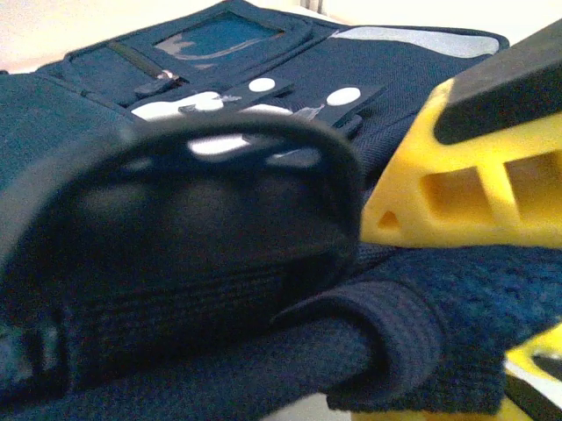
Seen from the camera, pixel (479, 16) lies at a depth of 42 centimetres.
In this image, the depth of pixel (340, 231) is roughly 7 centimetres.
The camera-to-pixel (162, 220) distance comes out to 6 centimetres.
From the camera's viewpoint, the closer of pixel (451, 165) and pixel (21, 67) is pixel (451, 165).
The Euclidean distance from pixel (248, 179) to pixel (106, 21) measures 43 centimetres.
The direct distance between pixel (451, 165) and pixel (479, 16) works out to 48 centimetres.
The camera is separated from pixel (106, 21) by 39 centimetres.
